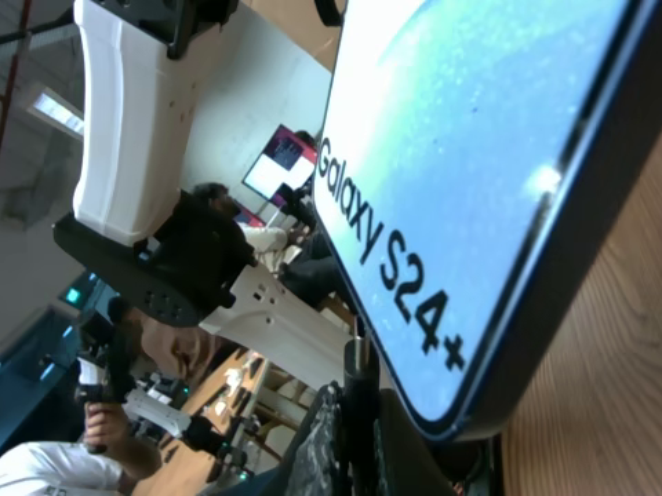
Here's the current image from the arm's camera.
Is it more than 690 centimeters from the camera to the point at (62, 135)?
nope
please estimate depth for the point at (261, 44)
385.7 centimeters
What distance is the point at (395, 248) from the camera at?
6.5 centimeters
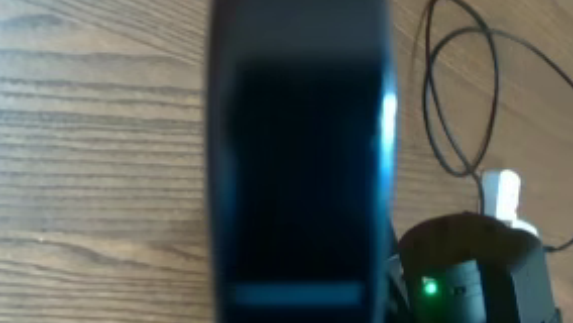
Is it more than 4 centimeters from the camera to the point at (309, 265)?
yep
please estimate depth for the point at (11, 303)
35.6 centimeters
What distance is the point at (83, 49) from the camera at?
38.0 centimeters
